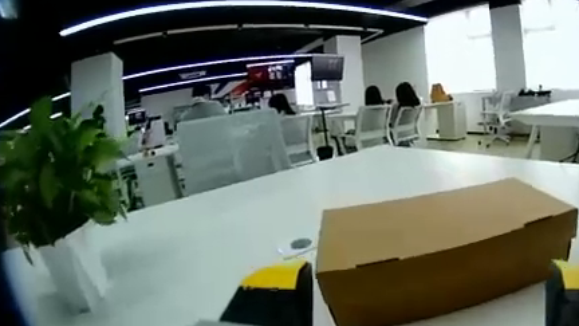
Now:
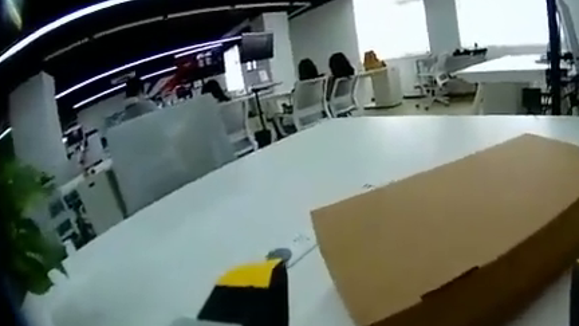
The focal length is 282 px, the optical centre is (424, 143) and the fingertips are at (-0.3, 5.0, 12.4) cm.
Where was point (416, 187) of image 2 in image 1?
[408, 204]
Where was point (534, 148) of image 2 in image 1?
[509, 189]
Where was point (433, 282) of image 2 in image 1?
[373, 260]
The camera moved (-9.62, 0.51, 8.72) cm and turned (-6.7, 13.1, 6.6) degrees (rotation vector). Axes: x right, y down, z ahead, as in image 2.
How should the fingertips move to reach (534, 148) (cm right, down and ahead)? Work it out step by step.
Same point in image 1: (509, 189)
Lens distortion: small
Corrected for the turn = (509, 189) rotated by (6.7, -13.1, -6.6) degrees = (444, 148)
Disparity in x = 444 - 534 = -90 px
Pixels from centre = 444 - 424 = 20 px
Depth = (focal length * move right - pixels from centre * move ahead) / disparity = (282 * (-9.62) - 20 * 8.72) / (-90) = (-2712.84 - 174.4) / (-90) = -2887.24 / (-90) = 32.1 cm
Right of the camera ≈ 13.2 cm
Down from the camera ≈ 0.6 cm
From the fingertips = (right, down, depth) - fingertips = (13.2, 0.6, 32.1) - (-0.3, 5.0, 12.4) = (13.5, -4.4, 19.7) cm
Would closing now pinch that exact spot? no
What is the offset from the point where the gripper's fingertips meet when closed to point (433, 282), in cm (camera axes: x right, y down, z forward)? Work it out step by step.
Same point in image 1: (373, 260)
Lens distortion: significant, but it mostly cancels in the depth
Corrected for the turn = (373, 260) rotated by (6.7, -13.1, -6.6) degrees = (319, 238)
Disparity in x = 319 - 433 = -114 px
Pixels from centre = 319 - 424 = -105 px
Depth = (focal length * move right - pixels from centre * move ahead) / disparity = (282 * (-9.62) - (-105) * 8.72) / (-114) = (-2712.84 - (-915.6)) / (-114) = -1797.24 / (-114) = 15.8 cm
Right of the camera ≈ 0.6 cm
Down from the camera ≈ 8.6 cm
From the fingertips = (right, down, depth) - fingertips = (0.6, 8.6, 15.8) - (-0.3, 5.0, 12.4) = (0.9, 3.6, 3.4) cm
Would closing now pinch that exact spot? no
